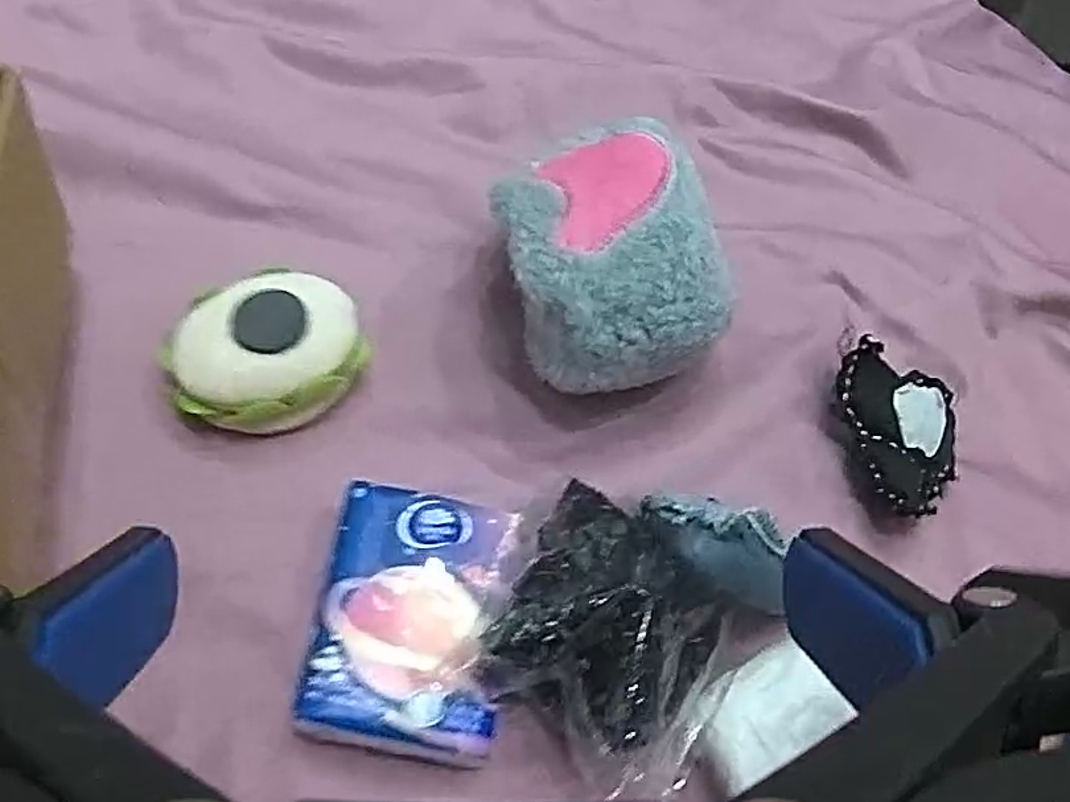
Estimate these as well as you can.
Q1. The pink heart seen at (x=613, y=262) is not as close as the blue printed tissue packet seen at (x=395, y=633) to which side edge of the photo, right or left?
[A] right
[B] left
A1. B

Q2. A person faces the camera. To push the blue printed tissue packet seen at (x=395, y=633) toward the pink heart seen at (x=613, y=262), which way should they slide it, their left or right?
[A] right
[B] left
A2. B

